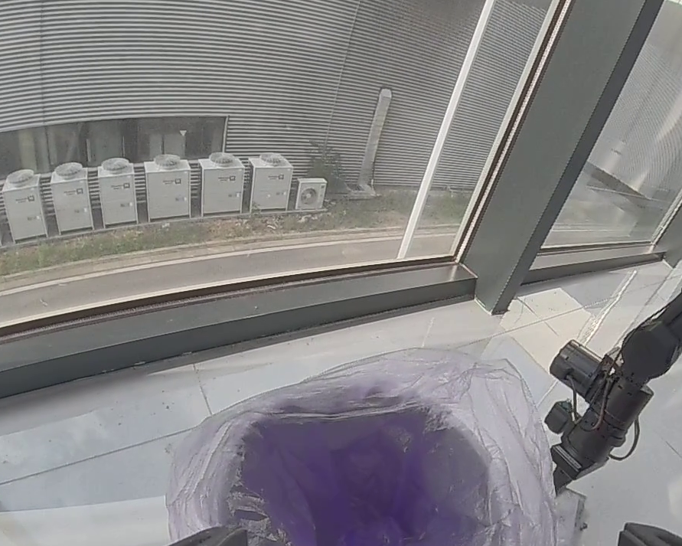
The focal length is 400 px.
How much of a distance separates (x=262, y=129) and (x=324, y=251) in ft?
0.865

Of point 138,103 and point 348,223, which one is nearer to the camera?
point 138,103

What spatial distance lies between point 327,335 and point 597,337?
730mm

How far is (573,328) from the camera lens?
91.5 centimetres

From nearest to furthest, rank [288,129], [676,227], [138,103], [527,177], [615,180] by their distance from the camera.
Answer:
[138,103], [288,129], [527,177], [615,180], [676,227]

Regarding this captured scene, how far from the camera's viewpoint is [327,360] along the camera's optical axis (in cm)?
68.6

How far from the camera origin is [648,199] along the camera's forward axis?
4.349 feet

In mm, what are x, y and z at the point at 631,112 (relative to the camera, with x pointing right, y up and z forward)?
(809, 505, 942)

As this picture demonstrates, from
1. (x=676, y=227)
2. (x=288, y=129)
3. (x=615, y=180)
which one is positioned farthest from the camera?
(x=676, y=227)

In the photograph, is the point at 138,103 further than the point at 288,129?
No

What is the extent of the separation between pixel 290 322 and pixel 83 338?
0.328m

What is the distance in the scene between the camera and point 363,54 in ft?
1.845

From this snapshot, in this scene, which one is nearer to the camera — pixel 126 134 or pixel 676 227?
pixel 126 134

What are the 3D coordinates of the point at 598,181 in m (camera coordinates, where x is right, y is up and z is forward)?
(0.781, 0.314, 1.073)

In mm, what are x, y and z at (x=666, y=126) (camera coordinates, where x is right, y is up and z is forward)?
(1079, 557, 1068)

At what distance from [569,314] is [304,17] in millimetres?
939

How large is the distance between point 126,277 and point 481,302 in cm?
73.2

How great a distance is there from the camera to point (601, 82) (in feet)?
1.891

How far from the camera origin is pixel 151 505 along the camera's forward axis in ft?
1.347

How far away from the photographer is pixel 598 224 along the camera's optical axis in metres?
1.234

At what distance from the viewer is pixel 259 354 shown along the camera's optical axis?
649 mm

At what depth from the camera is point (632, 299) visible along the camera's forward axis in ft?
3.846

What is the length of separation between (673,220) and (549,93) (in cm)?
155.5
